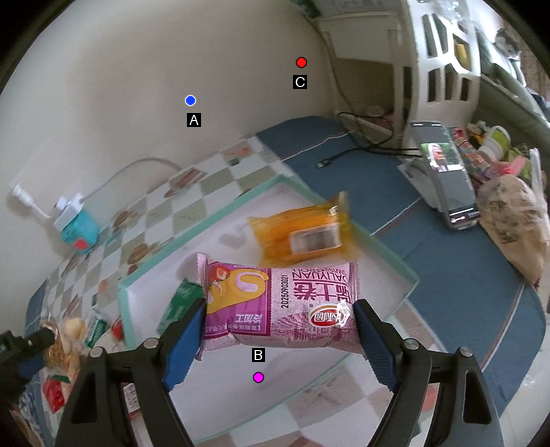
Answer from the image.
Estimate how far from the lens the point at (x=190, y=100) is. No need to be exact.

Somewhere near 355 mm.

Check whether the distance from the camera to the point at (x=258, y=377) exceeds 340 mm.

No

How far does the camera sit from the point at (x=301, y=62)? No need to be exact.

It's 379 mm away.

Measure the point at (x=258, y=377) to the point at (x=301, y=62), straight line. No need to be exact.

Approximately 616 mm.

